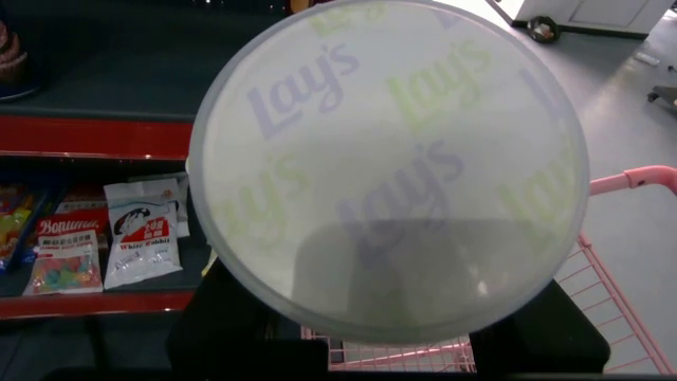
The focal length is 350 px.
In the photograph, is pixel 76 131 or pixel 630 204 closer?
pixel 76 131

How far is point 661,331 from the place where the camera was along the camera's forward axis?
1.404 metres

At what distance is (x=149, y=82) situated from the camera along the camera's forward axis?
39.9 centimetres

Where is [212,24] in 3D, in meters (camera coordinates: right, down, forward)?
(-0.187, -0.256, 0.528)

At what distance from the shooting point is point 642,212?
71.43 inches

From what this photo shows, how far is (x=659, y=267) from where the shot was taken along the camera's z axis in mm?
1620

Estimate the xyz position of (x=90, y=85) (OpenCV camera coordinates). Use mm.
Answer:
(-268, -119, 381)

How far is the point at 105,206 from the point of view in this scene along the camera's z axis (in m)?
0.717

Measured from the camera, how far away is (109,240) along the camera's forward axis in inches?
27.10

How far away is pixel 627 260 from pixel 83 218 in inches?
82.89

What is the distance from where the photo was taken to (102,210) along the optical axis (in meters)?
0.707

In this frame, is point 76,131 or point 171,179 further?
point 171,179

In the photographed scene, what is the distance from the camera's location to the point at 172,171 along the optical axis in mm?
800

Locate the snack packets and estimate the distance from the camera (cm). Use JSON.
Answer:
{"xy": [138, 229], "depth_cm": 68.8}

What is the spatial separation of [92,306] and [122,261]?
0.096 metres

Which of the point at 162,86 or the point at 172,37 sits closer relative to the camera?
the point at 162,86

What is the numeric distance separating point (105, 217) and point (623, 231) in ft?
7.102

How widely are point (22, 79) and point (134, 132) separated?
0.421 ft
